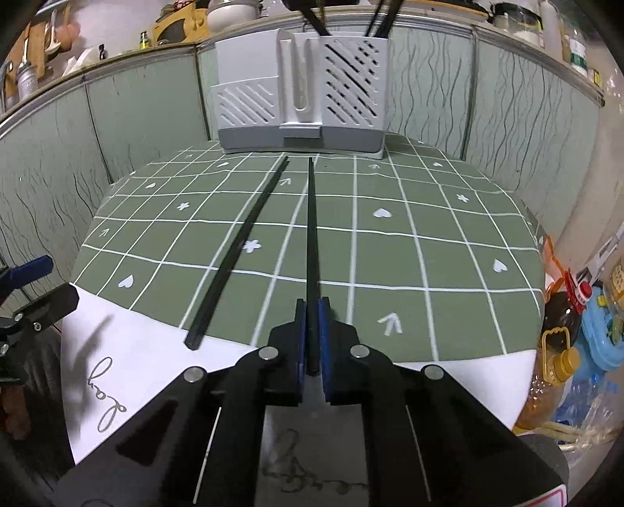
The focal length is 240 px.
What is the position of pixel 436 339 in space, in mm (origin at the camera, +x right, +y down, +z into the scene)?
(70, 49, 112)

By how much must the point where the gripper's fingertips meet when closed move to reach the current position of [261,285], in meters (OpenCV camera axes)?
(-0.031, -0.014, 0.016)

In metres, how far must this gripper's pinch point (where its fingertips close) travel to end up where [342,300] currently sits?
0.021

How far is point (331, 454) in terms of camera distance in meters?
0.073

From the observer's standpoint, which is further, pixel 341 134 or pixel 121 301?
pixel 341 134

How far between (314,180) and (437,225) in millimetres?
130

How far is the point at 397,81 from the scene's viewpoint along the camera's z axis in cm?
46.4

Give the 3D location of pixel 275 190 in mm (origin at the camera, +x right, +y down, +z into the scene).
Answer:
(-33, -58, 230)

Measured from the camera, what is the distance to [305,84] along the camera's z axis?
24.7 centimetres

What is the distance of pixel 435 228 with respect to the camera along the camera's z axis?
181 millimetres

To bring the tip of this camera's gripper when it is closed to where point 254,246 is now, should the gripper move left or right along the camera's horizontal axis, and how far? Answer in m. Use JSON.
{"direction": "left", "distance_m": 0.041}

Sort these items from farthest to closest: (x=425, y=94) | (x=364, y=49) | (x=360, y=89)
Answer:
(x=425, y=94) > (x=360, y=89) > (x=364, y=49)

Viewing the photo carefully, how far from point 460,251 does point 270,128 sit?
272 mm

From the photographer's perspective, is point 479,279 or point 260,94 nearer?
point 479,279

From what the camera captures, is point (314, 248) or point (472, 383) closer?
point (472, 383)

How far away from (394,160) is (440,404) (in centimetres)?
30.2

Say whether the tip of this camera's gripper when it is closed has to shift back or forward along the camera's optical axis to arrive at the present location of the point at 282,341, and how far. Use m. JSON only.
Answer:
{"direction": "back", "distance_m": 0.041}

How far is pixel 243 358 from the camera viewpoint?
7.5 cm

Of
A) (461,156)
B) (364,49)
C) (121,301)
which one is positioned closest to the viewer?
(121,301)

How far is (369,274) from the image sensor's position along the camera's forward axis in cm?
14.9

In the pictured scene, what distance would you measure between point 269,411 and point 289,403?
0.036 metres

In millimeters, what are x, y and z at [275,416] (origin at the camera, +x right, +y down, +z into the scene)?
(-15, 75, 88)

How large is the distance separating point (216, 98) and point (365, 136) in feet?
0.704

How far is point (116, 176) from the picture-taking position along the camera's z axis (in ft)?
1.762

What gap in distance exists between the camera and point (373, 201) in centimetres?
20.8

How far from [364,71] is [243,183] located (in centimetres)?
19.4

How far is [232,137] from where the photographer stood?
0.309 metres
